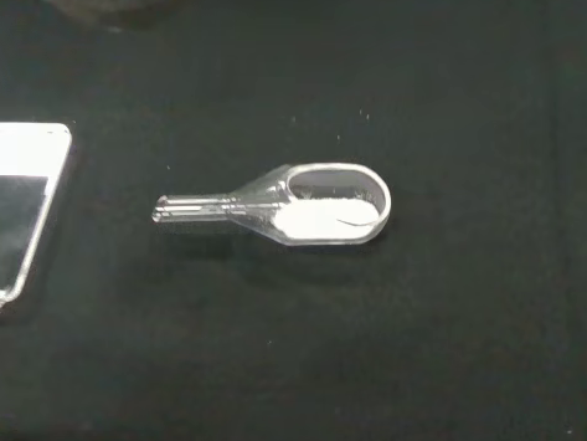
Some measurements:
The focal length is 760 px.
distance camera the stem at (192, 209)
In cm, please. -> 34.4
Tell me the distance from the viewpoint to the bowl at (335, 200). In cm, please. -> 33.7
Estimate, in the real 3D scene, the distance from the bowl at (335, 200) to pixel (497, 260). In cm, please. -> 7.5
Which one is less deep in the scene, pixel (580, 56) or pixel (40, 410)? -> pixel (40, 410)
Please compute the straight-line distance between pixel (547, 107) and the stem at (192, 209). In cm, please. -> 17.6
Tell me how far into the scene pixel (539, 178) sits, measured from the camera. In cm, please. -> 34.1
